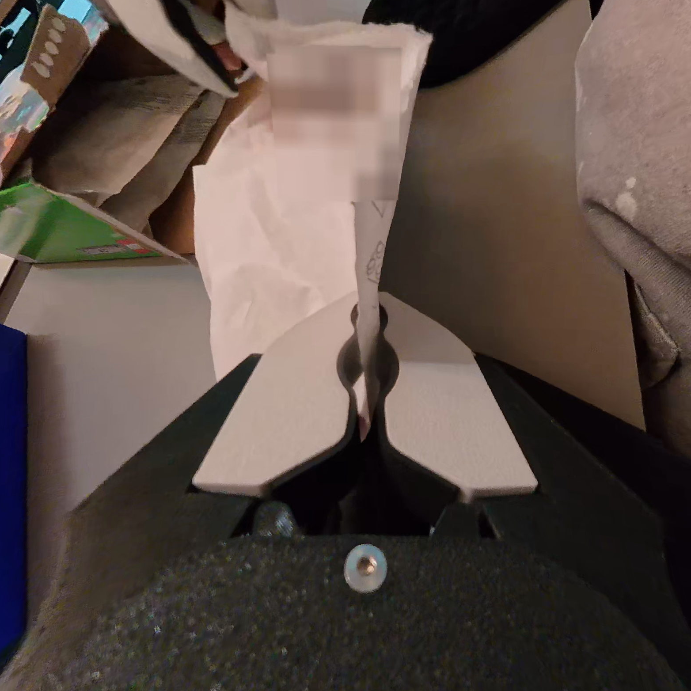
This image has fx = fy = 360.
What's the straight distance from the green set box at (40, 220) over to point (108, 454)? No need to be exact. 186 millimetres
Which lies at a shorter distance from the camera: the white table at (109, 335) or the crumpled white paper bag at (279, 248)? The crumpled white paper bag
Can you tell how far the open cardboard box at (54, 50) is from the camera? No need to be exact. 246 millimetres
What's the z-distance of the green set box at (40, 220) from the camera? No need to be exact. 284 millimetres
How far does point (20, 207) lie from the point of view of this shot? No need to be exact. 270 millimetres
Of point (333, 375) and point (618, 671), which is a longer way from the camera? Point (333, 375)
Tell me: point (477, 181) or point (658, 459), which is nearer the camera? Point (658, 459)
